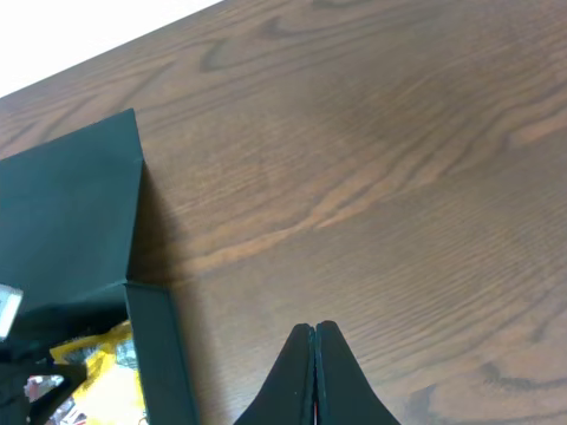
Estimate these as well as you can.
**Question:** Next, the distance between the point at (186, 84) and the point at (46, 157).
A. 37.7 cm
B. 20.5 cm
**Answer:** B

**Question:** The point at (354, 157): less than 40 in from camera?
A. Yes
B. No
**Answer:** A

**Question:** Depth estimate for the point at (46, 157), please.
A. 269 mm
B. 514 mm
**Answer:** B

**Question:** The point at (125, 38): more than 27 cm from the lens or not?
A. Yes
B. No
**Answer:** A

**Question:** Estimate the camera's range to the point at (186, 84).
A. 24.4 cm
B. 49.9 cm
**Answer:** B

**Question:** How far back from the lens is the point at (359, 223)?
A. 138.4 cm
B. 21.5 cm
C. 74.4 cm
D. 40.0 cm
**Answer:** D

